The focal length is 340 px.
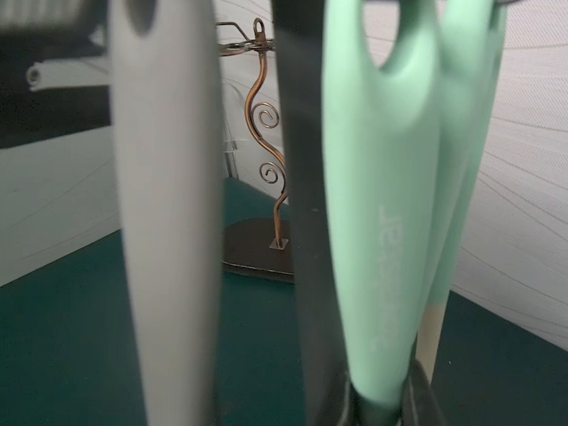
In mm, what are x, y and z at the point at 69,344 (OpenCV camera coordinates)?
(-263, 154, 539)

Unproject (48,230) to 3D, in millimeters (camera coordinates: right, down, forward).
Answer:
(-370, 22, 684)

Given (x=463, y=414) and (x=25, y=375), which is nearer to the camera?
(x=463, y=414)

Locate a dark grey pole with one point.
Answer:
(297, 153)

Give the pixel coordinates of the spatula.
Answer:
(380, 184)

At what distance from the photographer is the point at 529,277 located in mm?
414

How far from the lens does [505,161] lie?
383 mm

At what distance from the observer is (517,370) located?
0.395 m

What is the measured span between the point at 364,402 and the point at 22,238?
0.718 m

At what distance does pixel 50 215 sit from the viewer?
0.678 metres

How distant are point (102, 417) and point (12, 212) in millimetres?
357

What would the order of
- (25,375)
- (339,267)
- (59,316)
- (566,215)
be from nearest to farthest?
(339,267) → (566,215) → (25,375) → (59,316)

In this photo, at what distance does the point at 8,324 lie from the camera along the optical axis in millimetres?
582

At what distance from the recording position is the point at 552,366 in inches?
15.40

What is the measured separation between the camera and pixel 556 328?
0.405 meters

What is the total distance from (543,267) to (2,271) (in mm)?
807

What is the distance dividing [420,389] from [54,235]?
73.2 centimetres

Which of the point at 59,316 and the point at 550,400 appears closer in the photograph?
the point at 550,400

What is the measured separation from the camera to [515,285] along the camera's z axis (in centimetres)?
43.5
